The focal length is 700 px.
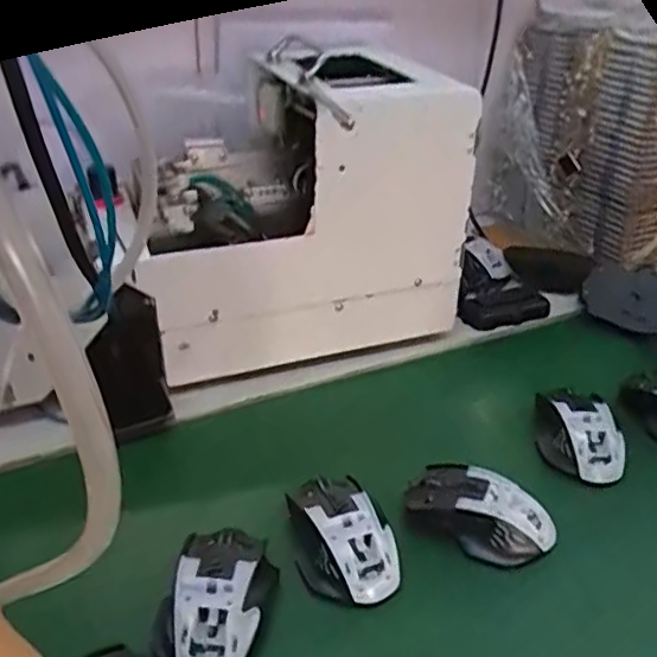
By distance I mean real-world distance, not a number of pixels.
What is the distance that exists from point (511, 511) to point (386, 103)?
0.363m

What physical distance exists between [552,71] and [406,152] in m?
0.430

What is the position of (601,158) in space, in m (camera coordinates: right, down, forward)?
(0.354, -0.221, 0.909)

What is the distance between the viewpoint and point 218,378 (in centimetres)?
70.2

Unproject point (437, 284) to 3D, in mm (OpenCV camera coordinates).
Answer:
(117, -48, 754)

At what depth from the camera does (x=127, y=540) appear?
1.924 feet

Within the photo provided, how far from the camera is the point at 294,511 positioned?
581mm

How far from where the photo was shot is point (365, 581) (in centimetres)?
50.8

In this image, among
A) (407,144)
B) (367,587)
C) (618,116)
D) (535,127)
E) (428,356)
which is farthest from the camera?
(535,127)

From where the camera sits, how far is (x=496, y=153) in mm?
1031

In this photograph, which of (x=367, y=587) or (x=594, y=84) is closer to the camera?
(x=367, y=587)

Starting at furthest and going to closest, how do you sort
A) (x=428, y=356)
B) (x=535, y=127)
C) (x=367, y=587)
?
(x=535, y=127) > (x=428, y=356) > (x=367, y=587)

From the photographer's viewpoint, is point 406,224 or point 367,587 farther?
point 406,224

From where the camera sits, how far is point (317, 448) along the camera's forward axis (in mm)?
774

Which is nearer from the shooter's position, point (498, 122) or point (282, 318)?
point (282, 318)

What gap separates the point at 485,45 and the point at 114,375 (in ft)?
2.167

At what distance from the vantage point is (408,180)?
2.223 ft

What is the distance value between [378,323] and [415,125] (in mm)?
212

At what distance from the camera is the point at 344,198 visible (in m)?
0.661

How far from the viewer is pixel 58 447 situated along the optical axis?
665 mm

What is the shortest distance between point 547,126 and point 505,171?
98 millimetres

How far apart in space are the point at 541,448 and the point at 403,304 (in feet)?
0.675

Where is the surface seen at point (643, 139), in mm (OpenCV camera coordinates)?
(374, -225, 833)
